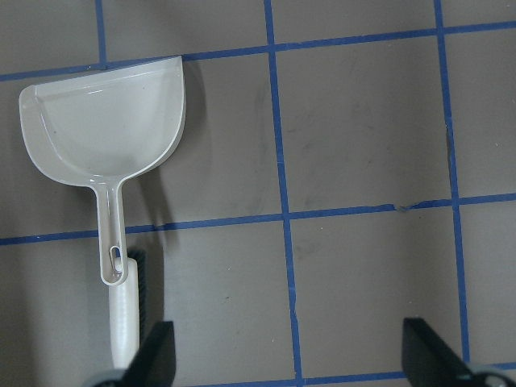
**Ignore everything else; how wide is the handle at (110, 211)?
[A] 0.031 m
[B] 0.011 m
[C] 0.018 m**
A

**Actual length of the handle at (110, 211), please.
[A] 0.124 m
[B] 0.057 m
[C] 0.026 m**
A

**Where along the depth axis is the handle at (110, 211), counting from the camera?
[A] 1.009 m
[B] 2.167 m
[C] 4.656 m
[D] 0.470 m**
D

